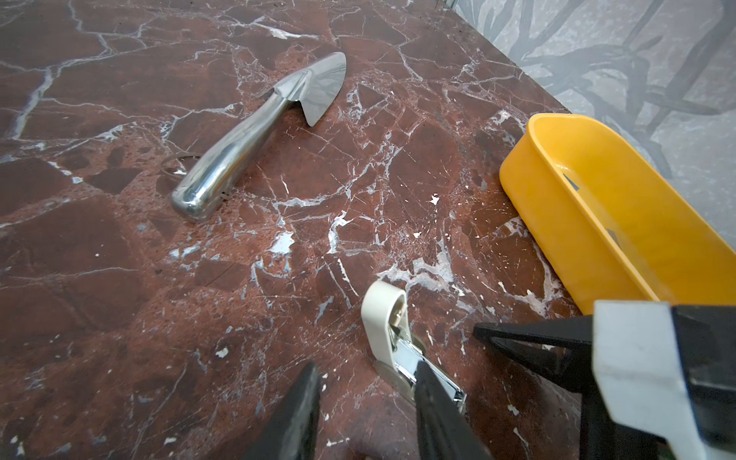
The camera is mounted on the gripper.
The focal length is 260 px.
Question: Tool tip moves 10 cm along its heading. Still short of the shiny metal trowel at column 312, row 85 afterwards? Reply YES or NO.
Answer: YES

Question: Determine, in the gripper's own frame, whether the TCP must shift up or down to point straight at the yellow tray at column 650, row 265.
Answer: down

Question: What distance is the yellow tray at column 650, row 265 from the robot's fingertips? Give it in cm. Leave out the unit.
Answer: 39.1

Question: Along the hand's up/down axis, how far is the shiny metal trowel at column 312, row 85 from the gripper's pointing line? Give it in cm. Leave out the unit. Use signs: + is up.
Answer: 9.2

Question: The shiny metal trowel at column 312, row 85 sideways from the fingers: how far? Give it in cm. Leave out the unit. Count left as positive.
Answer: 5.3

